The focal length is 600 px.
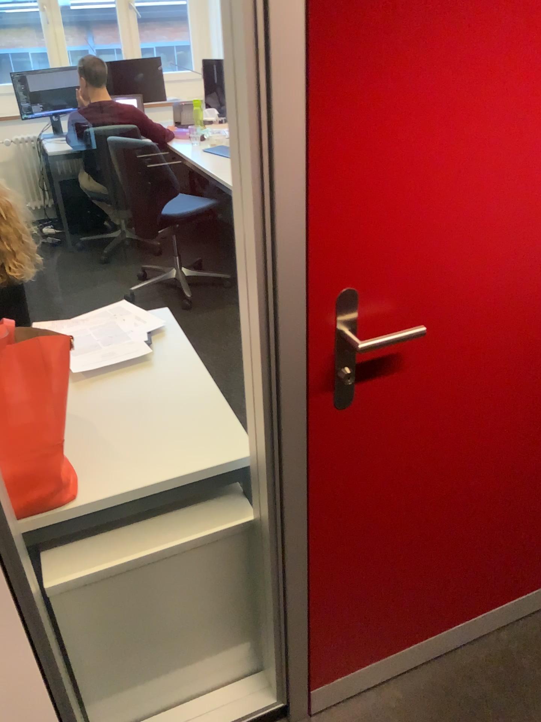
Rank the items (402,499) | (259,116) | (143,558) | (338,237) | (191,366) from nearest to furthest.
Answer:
(259,116) → (338,237) → (143,558) → (402,499) → (191,366)

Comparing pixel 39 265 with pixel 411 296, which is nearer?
pixel 411 296

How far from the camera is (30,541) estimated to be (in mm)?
1103

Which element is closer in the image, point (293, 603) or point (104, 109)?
point (293, 603)

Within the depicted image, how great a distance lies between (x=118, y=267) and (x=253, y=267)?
348 cm

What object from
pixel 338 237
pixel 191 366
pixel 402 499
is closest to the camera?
pixel 338 237

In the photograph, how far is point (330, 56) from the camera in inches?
30.8

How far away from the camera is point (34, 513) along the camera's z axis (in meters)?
1.11

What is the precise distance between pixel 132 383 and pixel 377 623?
2.77 ft

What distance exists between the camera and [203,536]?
123cm

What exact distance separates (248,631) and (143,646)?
253mm

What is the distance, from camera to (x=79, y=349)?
1.62 metres

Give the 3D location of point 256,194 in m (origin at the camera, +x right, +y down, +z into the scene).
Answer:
(-0.02, -0.22, 0.84)

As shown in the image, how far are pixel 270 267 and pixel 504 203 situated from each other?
439 mm

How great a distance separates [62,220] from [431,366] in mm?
3894

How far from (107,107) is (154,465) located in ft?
11.1

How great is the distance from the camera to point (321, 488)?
1.16 metres

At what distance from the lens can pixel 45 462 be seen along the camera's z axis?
3.62ft

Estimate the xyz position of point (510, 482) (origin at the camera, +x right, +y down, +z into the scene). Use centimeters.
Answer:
(56, 30, 139)

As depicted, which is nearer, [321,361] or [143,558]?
[321,361]

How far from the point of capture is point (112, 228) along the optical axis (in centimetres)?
457

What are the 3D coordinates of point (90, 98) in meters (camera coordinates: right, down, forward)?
(-1.19, -1.68, 3.95)

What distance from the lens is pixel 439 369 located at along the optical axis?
3.73 feet
